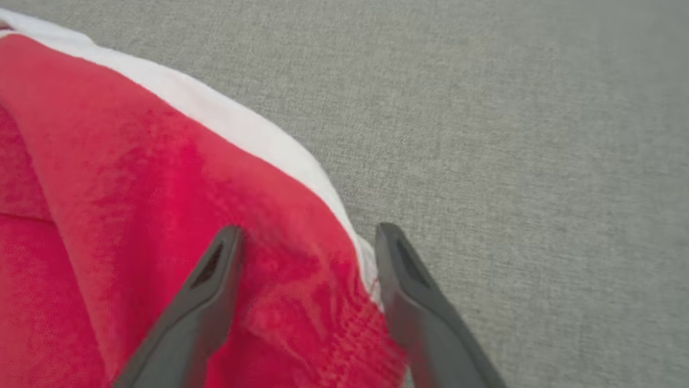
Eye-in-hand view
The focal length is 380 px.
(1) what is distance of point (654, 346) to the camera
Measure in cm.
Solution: 11.9 centimeters
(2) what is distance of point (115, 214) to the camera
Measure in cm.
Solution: 10.0 centimeters
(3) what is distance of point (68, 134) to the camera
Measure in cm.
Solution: 10.0 centimeters
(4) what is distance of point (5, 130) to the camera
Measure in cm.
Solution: 10.5 centimeters
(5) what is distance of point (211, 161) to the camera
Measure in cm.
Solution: 10.7 centimeters
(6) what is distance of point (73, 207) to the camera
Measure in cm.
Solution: 9.7 centimeters
